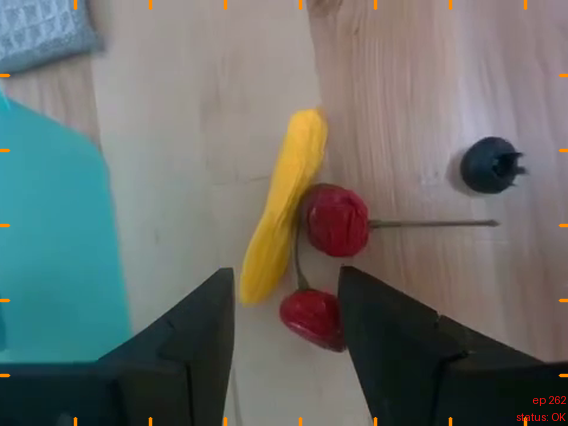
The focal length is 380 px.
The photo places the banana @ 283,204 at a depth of 4.8 in.
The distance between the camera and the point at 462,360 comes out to 2.4 in.
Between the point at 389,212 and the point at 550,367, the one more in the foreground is the point at 550,367.
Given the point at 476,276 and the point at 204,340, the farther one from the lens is the point at 476,276.
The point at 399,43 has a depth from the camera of 4.9 in.
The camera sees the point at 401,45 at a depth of 4.9 in.
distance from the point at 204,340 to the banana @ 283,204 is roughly 2.5 in
